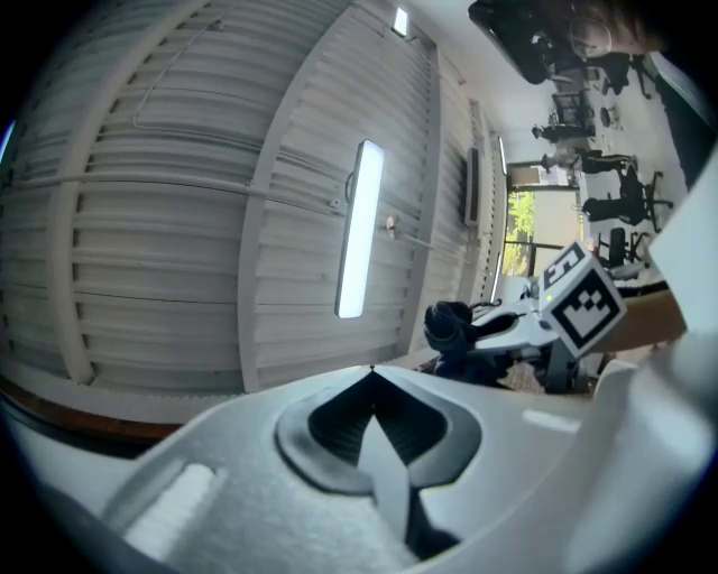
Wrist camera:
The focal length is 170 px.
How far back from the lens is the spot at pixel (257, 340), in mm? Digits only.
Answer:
1020
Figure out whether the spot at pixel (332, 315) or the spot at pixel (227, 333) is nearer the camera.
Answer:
spot at pixel (227, 333)
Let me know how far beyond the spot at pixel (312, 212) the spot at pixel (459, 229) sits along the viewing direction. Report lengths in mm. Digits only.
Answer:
1282
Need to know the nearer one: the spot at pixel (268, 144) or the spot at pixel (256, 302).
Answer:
spot at pixel (268, 144)
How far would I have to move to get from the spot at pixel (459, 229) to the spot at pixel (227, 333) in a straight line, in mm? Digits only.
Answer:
3027
